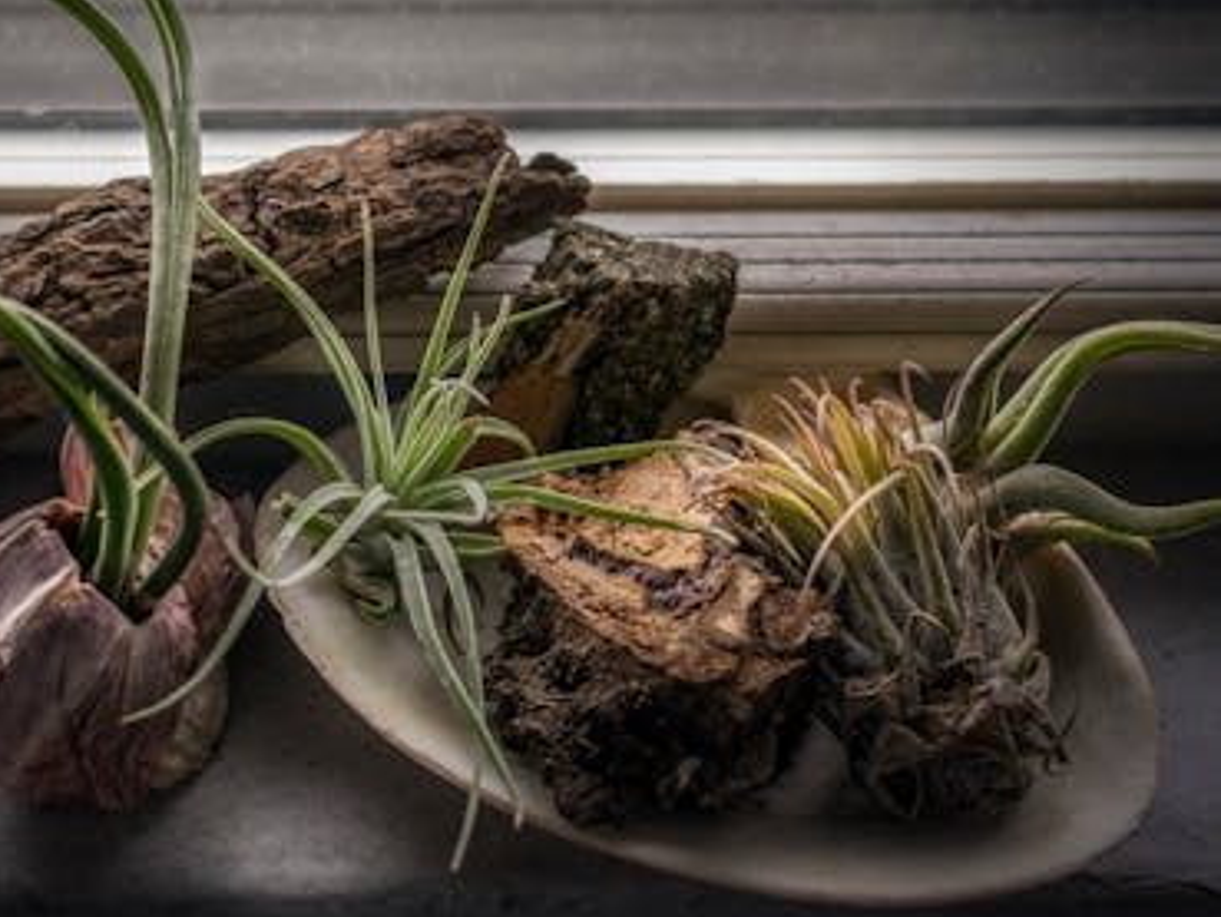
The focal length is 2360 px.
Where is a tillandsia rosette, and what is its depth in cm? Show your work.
Location: (421, 484)
Edges: (368, 226), (461, 855)
Span in the image = sqrt((461 - 368)^2 + (855 - 226)^2) = 636 px
Actual span ≈ 11.8 cm
Depth = focal length * actual span / span in the image = 2360 * 11.8 / 636 = 43.8 cm
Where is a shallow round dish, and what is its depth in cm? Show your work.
Location: (815, 786)
Edges: (292, 640), (1146, 799)
Span in the image = sqrt((1146 - 292)^2 + (799 - 640)^2) = 869 px
Actual span ≈ 15.2 cm
Depth = focal length * actual span / span in the image = 2360 * 15.2 / 869 = 41.3 cm
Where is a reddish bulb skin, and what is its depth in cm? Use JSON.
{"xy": [77, 660], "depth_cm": 40.1}
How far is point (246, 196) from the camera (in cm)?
46.4
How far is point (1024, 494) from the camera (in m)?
0.43
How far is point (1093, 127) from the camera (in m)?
0.54
